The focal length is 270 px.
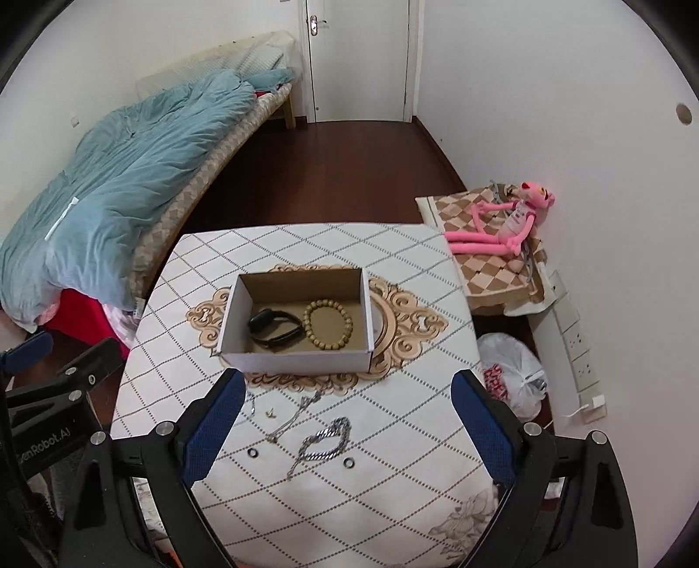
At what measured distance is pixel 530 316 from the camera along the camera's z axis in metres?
0.765

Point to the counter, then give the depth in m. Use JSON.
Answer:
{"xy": [393, 503], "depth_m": 0.245}

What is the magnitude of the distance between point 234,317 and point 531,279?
81.5cm

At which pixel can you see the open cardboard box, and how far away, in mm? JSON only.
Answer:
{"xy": [302, 358], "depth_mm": 298}

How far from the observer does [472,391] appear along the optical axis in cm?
9.1

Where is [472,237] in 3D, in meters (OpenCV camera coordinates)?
(0.398, -0.192, 0.782)

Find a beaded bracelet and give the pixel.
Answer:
(329, 324)

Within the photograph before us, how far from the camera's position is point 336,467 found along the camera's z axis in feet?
0.901

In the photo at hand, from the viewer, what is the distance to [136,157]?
23.41 inches

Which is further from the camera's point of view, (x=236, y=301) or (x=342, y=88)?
(x=342, y=88)

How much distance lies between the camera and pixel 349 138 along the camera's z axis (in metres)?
1.808

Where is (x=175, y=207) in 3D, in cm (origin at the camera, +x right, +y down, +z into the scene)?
(-48.8, -25.5, 62.3)

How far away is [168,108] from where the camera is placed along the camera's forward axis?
3.806 feet

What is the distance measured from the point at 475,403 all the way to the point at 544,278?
791mm

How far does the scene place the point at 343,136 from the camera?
1.841 meters

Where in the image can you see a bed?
(109,175)

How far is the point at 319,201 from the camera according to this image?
4.293 feet

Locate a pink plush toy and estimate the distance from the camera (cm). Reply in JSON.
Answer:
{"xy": [520, 220], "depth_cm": 67.1}

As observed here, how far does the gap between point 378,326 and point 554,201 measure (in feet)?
2.248

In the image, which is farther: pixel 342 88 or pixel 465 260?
pixel 342 88

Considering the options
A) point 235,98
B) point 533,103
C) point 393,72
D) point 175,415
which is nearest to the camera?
point 175,415

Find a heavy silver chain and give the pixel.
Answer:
(326, 444)

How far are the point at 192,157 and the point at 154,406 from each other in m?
0.721
